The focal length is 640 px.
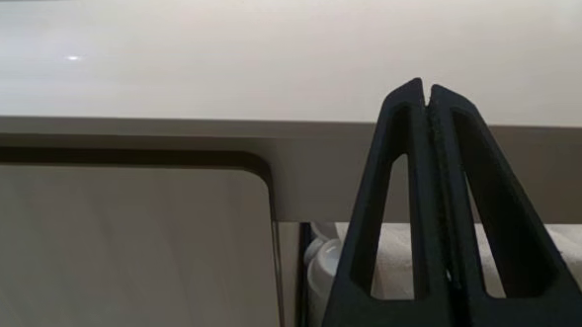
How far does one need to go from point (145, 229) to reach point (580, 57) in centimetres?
32.0

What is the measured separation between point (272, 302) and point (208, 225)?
0.101 metres

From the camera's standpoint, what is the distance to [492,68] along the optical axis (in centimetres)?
41.5

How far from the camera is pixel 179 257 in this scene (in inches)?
18.70

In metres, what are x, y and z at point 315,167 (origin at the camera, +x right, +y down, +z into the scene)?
(0.016, 0.002, 0.415)

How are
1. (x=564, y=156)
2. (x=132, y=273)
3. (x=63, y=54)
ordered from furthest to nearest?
(x=132, y=273) → (x=63, y=54) → (x=564, y=156)

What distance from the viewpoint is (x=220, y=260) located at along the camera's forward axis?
0.475m

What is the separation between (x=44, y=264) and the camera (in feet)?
1.608

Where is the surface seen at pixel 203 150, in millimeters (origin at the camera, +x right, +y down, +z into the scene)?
(-53, -8, 409)

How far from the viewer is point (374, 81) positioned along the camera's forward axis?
407mm

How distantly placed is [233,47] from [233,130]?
0.247ft

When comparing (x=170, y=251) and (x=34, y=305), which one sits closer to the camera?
(x=170, y=251)

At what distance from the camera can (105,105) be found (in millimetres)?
397

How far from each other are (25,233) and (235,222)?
0.475 feet

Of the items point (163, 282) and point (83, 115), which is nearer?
point (83, 115)

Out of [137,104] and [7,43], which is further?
[7,43]

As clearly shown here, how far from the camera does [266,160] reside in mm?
414

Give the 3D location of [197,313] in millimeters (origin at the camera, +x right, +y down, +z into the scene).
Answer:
(-73, 118, 527)

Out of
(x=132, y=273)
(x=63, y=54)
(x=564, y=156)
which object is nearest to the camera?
(x=564, y=156)

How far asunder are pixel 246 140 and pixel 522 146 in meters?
0.171

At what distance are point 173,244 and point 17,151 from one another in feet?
0.383

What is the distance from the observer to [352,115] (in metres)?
0.385

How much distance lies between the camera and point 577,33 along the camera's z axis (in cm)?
44.3
